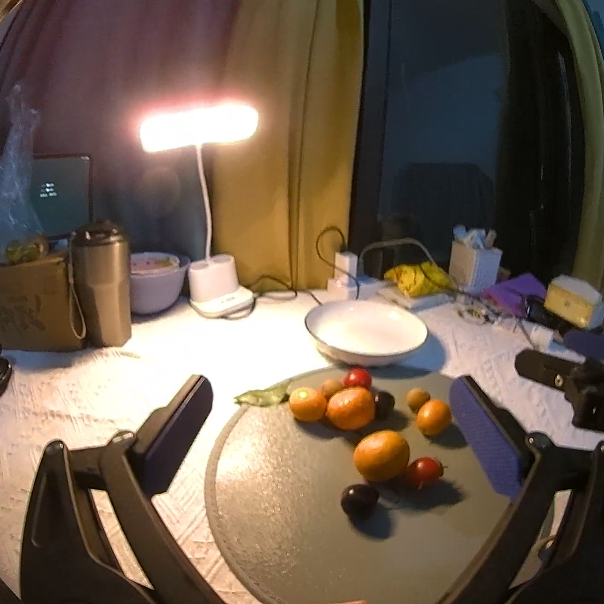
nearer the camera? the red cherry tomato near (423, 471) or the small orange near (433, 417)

the red cherry tomato

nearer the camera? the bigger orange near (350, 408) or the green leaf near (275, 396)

the bigger orange

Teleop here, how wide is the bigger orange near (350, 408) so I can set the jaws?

roughly 4.2 cm

